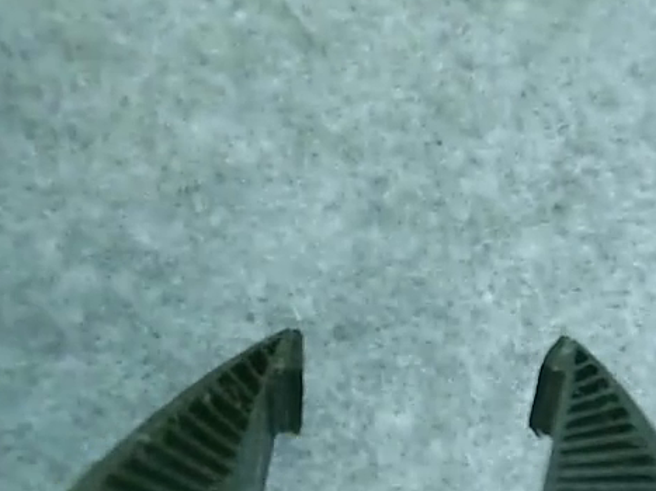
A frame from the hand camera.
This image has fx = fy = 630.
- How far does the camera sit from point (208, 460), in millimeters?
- 95 millimeters
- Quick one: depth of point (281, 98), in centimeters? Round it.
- 14 centimeters
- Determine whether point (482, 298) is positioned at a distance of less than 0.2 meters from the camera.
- Yes
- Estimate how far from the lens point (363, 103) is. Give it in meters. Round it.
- 0.14 meters
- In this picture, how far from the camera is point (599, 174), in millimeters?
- 147 millimeters
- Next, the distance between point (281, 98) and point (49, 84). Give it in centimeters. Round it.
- 5 centimeters
